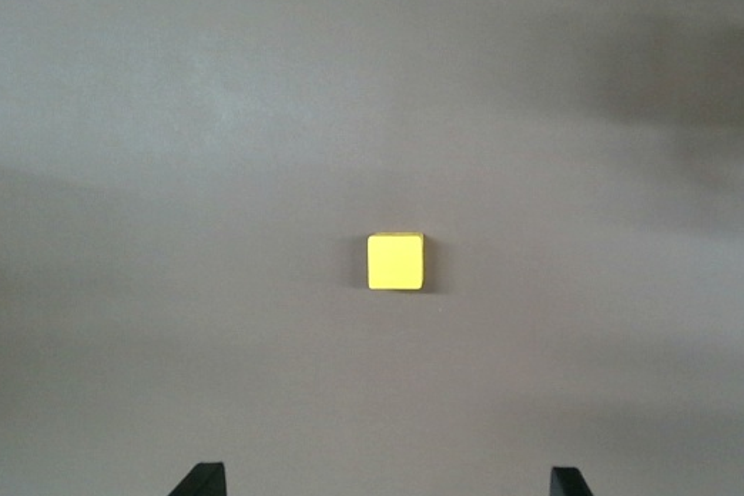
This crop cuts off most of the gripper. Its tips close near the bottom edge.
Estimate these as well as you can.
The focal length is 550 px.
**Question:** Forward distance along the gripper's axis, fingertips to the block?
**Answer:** approximately 13.7 inches

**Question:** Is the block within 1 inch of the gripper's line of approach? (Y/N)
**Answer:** N

